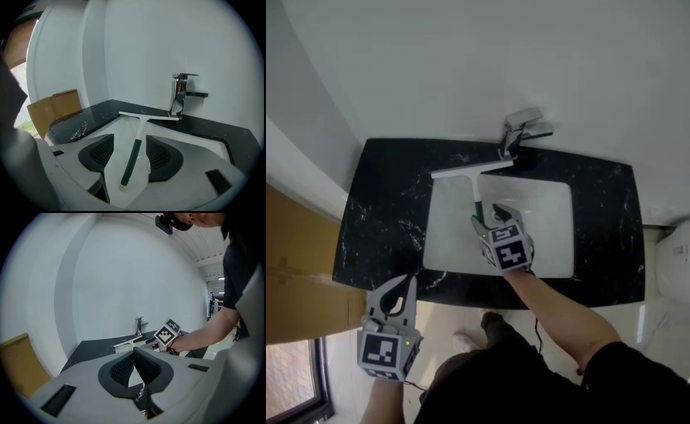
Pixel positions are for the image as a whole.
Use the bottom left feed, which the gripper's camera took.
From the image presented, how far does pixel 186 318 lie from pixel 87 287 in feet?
4.41

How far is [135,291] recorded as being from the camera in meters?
0.52

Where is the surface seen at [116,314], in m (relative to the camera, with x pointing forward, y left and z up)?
(0.491, 0.132, 0.033)

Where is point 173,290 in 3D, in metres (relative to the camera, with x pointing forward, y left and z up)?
(0.648, -0.496, 0.339)

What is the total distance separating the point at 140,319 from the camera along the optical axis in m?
0.51

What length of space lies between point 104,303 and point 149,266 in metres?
0.56

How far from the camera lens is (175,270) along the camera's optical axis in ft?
2.02

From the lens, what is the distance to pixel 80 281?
0.35 meters

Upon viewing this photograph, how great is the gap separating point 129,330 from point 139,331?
9.5cm

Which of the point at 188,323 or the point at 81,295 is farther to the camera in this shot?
the point at 188,323

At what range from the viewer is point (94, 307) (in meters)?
0.43

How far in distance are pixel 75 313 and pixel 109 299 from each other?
28.4 centimetres

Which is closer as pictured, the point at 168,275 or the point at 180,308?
the point at 168,275

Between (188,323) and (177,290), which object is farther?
(188,323)

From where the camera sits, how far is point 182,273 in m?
0.67

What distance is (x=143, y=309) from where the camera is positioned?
0.56 metres

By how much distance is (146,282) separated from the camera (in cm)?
53.3

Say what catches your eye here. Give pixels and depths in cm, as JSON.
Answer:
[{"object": "squeegee blade", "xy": [131, 340], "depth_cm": 46.1}]
